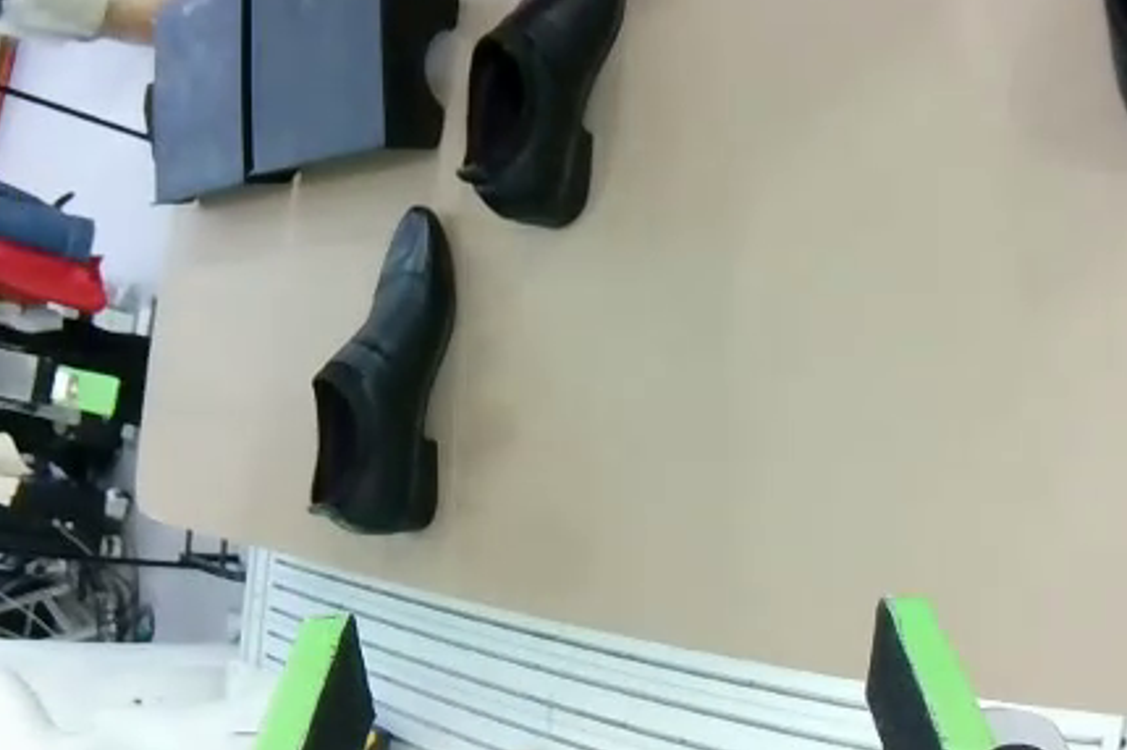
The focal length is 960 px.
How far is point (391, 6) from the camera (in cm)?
78.2
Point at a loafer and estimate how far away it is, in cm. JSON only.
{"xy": [378, 465], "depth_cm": 71.5}
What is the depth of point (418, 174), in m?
0.847
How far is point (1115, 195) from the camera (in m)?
0.479
